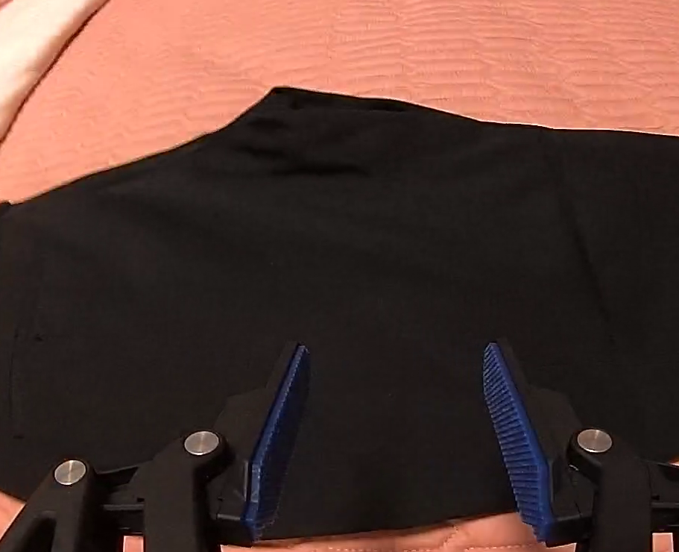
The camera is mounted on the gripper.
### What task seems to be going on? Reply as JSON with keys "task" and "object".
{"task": "handling or folding a garment", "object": "black cloth item"}

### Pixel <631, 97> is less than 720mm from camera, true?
yes

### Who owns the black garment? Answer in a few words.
Can't tell from the photo.

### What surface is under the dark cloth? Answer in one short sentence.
It is lying on a pink quilted bedspread.

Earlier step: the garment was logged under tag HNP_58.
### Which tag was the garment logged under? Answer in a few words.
Tag HNP_58.

